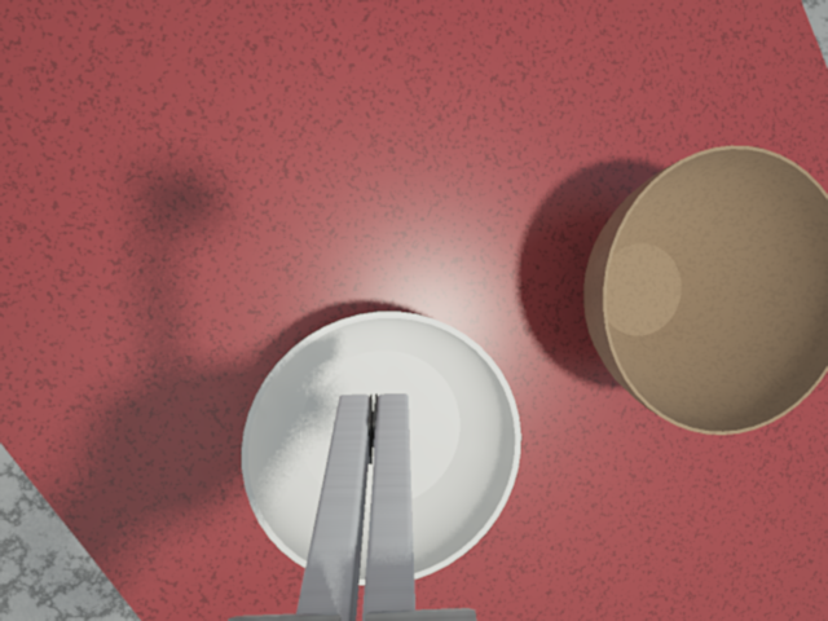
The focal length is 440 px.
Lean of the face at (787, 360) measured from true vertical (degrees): 16
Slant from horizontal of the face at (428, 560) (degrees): 81
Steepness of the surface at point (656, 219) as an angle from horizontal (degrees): 48
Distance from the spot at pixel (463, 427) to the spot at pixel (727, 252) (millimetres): 190
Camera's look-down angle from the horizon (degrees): 79
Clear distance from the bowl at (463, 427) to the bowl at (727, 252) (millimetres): 48
